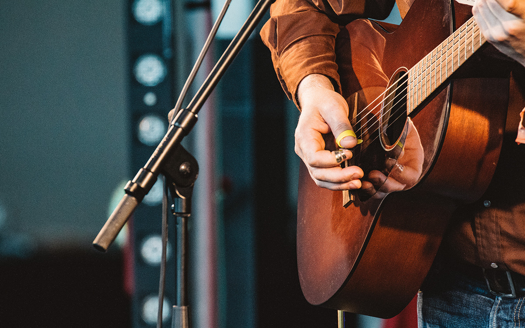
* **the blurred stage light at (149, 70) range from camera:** 252 centimeters.
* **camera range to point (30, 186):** 351 centimeters.
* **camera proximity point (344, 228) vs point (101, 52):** Point (344, 228).
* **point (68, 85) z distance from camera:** 342 centimeters.
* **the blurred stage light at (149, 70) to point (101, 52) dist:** 107 centimeters.
